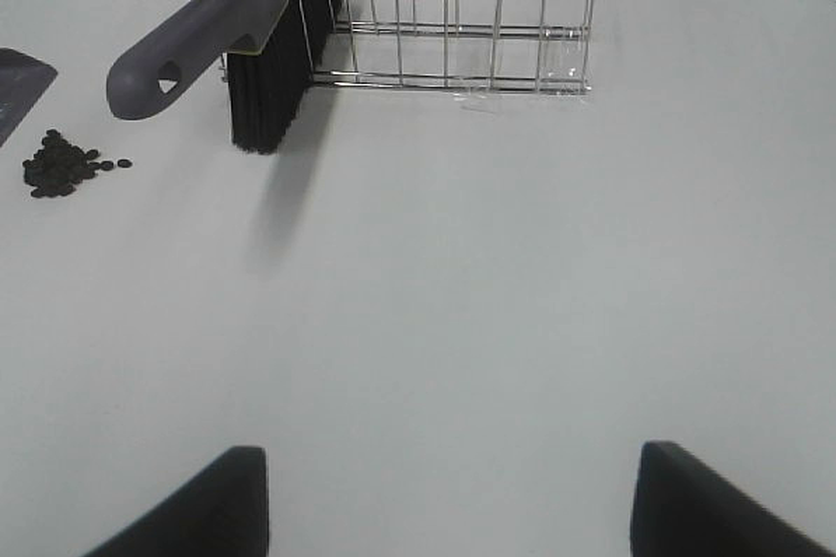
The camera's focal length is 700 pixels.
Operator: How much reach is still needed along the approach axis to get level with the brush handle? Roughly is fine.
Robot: 33 cm
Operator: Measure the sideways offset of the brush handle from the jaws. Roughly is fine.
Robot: Left: 13 cm
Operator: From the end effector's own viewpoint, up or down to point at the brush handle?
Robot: Up
